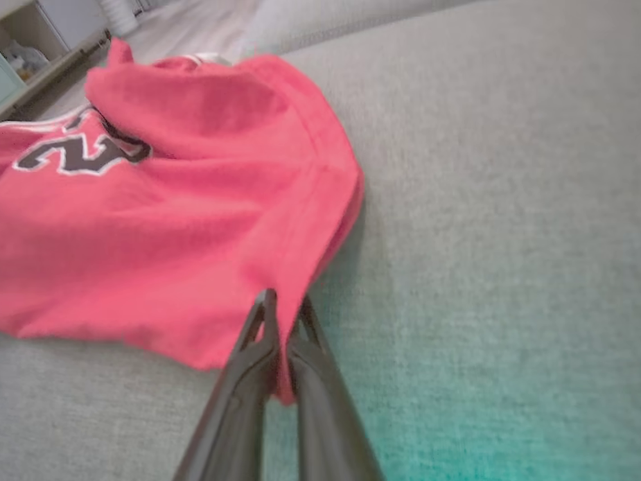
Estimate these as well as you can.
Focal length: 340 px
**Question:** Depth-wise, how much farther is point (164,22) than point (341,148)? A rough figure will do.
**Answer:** 2455 millimetres

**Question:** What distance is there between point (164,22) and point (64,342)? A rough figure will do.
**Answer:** 3211 millimetres

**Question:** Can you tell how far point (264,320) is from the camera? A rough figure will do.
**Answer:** 92 millimetres

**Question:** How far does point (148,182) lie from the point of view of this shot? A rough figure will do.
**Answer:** 172 millimetres

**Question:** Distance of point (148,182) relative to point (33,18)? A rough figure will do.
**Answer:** 2788 millimetres

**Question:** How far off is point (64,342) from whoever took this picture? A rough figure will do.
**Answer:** 136 millimetres

